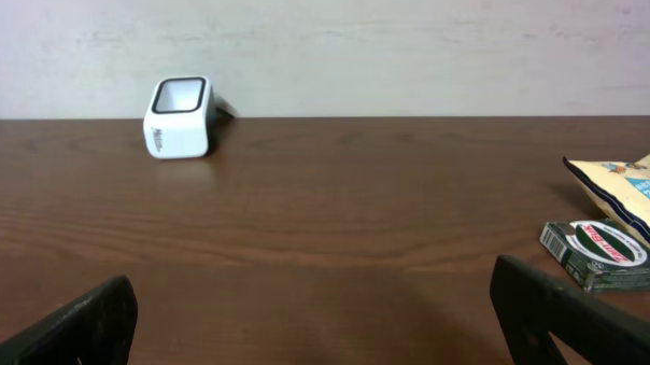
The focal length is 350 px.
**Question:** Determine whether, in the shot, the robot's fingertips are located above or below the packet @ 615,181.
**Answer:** The robot's fingertips appear below the packet @ 615,181 in the shot.

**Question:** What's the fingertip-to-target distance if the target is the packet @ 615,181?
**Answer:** It's 0.386 m.

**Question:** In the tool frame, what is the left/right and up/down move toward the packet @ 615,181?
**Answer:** Shift 0.300 m right and 0.078 m down.

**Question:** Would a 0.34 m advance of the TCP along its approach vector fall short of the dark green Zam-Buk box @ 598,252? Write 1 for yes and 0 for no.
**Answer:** 0

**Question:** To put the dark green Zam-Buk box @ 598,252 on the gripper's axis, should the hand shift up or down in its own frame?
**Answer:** It's down in the gripper's frame.

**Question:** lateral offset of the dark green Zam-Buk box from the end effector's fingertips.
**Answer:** Around 0.246 m right.

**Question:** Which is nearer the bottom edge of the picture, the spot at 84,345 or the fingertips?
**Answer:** The spot at 84,345 is nearer the bottom of the picture than the fingertips.

